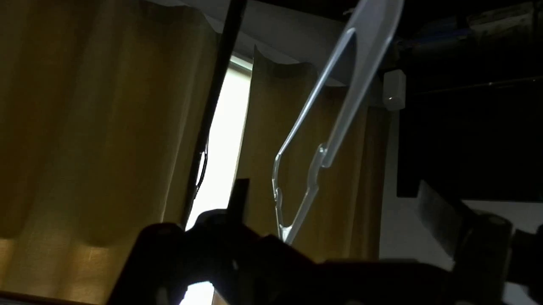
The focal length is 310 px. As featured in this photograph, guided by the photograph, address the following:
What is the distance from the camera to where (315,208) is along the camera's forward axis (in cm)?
151.0

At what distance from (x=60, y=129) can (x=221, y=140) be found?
57.2cm

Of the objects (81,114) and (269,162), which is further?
(269,162)

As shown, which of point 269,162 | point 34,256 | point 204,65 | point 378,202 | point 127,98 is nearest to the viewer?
point 34,256

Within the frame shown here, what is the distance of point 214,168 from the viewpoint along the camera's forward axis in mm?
1297

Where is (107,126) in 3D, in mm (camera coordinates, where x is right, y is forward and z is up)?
(-580, 1083, 95)

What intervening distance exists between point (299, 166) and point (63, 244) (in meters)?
0.933

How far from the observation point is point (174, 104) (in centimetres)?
117.3

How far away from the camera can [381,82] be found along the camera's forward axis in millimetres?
1834

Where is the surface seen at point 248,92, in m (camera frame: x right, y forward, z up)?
(-0.112, 1.385, 0.275)

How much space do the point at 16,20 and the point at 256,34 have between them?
0.934m

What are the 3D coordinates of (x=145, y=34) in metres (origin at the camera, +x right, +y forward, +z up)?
(-0.496, 1.204, 0.464)

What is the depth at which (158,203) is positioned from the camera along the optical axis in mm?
1098

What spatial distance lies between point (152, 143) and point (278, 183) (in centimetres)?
55.5

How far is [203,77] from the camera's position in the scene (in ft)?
4.203

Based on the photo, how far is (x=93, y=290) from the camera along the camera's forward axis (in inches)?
39.52

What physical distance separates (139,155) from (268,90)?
637 mm

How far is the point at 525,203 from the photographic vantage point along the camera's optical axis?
1.422 meters

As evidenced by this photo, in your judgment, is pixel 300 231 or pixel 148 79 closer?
pixel 148 79

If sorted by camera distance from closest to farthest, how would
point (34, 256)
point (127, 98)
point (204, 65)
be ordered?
point (34, 256) < point (127, 98) < point (204, 65)

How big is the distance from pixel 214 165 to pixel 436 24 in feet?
4.569

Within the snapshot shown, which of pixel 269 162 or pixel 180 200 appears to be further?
pixel 269 162

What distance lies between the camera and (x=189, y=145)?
1.210 m
